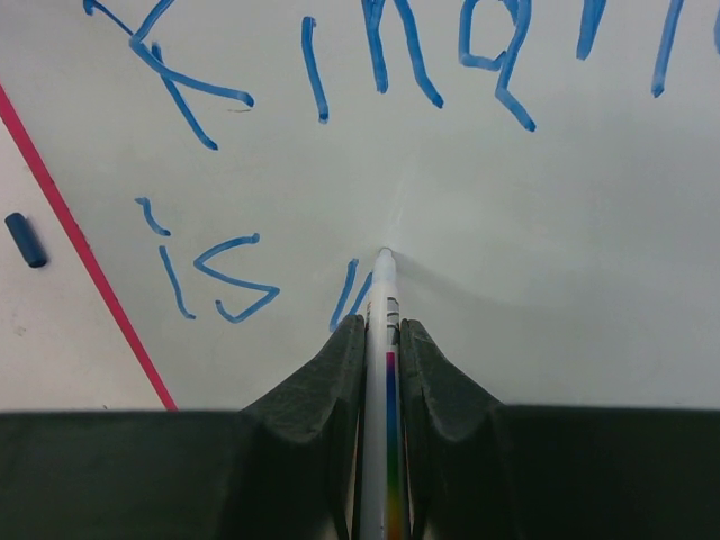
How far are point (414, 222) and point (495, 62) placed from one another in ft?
0.199

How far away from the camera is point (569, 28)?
0.135m

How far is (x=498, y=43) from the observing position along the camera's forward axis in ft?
0.462

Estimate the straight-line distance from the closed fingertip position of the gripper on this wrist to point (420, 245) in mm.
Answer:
47

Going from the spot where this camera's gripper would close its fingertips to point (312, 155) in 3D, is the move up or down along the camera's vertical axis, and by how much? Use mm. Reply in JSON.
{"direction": "up", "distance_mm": 58}

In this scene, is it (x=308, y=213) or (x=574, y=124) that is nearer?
(x=574, y=124)

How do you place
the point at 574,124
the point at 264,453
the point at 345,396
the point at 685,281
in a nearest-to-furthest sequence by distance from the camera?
1. the point at 264,453
2. the point at 345,396
3. the point at 574,124
4. the point at 685,281

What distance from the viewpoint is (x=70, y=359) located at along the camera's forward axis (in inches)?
11.08

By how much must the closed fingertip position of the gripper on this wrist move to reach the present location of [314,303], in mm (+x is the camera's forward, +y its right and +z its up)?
(60, -26, 4)

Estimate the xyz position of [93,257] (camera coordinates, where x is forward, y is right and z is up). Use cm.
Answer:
(21.2, -11.2, 0.5)

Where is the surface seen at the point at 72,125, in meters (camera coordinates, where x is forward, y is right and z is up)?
(0.179, -0.102, 0.051)

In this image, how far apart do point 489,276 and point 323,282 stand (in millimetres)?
67

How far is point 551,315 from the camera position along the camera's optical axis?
0.193 m

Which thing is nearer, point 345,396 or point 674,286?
point 345,396

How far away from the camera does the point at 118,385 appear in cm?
28.5

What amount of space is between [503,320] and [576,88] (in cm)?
9.4

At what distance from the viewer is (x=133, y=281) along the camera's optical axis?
8.57 inches

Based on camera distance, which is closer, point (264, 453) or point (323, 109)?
point (264, 453)

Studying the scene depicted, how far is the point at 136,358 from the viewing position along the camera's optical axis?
0.806ft

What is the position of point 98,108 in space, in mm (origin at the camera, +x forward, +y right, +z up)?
(173, -90, 56)

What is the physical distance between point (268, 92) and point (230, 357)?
0.128 metres

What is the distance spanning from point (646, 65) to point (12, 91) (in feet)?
0.680

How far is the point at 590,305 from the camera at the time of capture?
18.7cm

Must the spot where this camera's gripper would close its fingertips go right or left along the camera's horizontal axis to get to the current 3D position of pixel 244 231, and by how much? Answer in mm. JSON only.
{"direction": "left", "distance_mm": 51}

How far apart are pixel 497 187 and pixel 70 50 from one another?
148mm

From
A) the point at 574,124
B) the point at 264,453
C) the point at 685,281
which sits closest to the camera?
the point at 264,453

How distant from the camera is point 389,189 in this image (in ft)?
0.569
